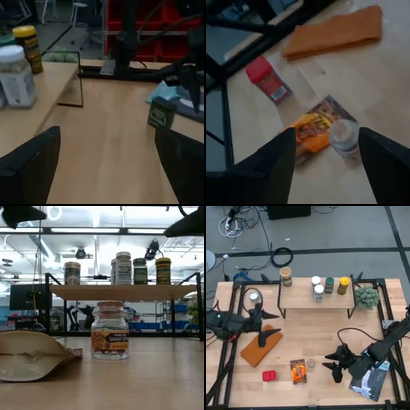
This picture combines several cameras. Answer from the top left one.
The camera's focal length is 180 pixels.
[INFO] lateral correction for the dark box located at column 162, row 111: right
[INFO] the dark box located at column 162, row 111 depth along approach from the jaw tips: 32cm
